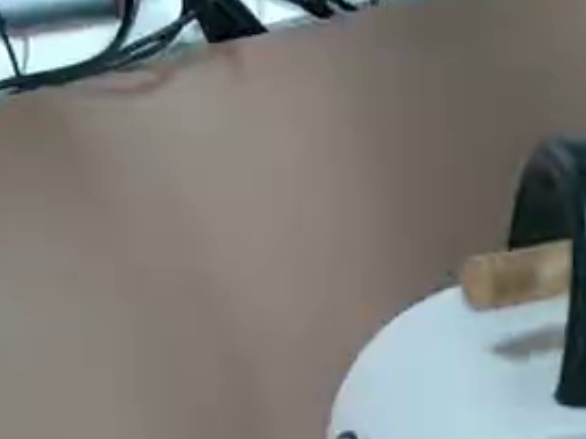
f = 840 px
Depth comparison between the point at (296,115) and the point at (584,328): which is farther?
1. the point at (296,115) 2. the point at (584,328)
1
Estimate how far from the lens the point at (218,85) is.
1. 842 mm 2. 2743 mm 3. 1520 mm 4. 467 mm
4
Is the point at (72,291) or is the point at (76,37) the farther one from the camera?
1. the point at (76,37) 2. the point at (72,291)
1
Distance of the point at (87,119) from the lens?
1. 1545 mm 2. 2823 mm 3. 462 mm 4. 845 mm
3
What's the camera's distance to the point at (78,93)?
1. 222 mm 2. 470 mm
2
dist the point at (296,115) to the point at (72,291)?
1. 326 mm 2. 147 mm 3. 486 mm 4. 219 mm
2
